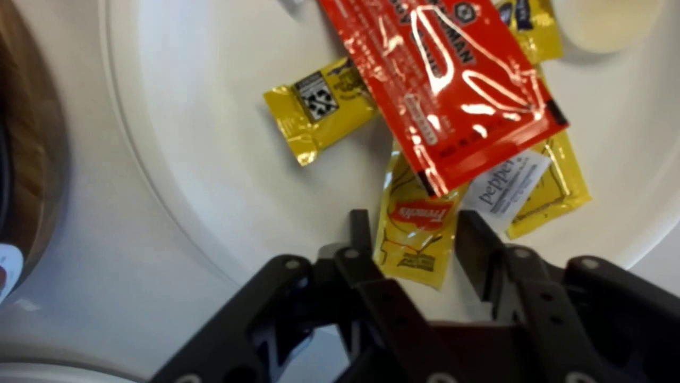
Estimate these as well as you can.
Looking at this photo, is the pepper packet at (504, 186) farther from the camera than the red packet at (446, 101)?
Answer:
Yes
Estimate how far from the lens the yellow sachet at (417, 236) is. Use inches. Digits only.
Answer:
6.4
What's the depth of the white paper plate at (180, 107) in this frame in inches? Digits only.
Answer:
5.2
